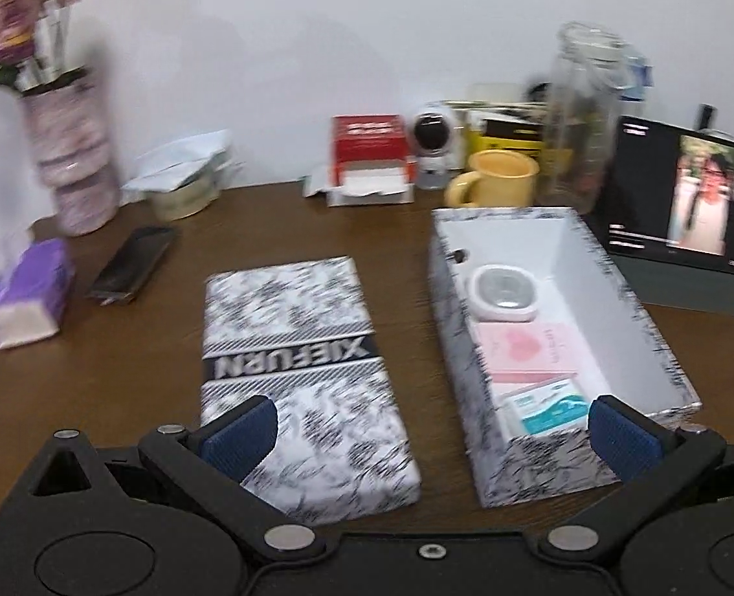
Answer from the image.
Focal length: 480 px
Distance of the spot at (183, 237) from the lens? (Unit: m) 0.624
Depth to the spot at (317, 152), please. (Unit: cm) 72.4
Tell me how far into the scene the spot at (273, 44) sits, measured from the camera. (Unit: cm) 61.3
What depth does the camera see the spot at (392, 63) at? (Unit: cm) 65.1
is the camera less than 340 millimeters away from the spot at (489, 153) no
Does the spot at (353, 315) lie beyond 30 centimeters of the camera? yes
